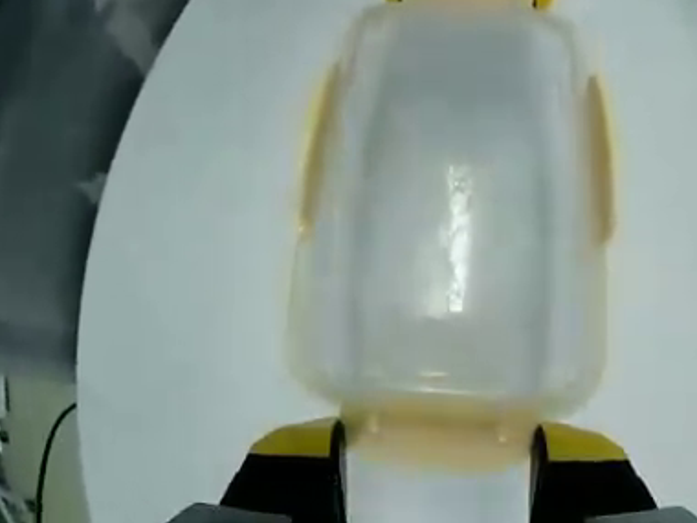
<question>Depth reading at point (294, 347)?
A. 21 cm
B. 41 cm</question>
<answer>A. 21 cm</answer>
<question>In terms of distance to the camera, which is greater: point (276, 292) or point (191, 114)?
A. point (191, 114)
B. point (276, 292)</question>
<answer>A. point (191, 114)</answer>
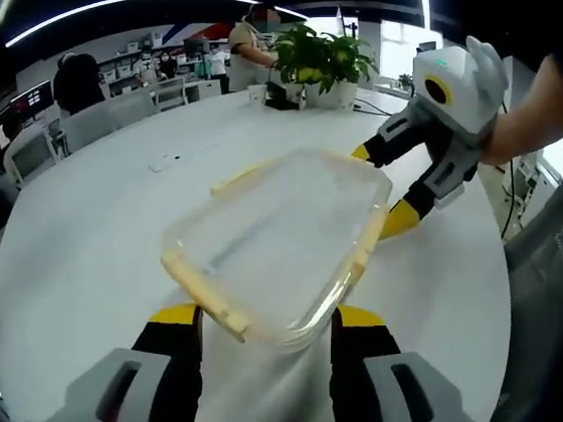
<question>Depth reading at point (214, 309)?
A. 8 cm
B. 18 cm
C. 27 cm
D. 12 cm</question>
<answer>A. 8 cm</answer>
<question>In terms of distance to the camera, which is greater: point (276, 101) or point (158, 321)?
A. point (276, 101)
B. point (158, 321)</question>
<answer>A. point (276, 101)</answer>
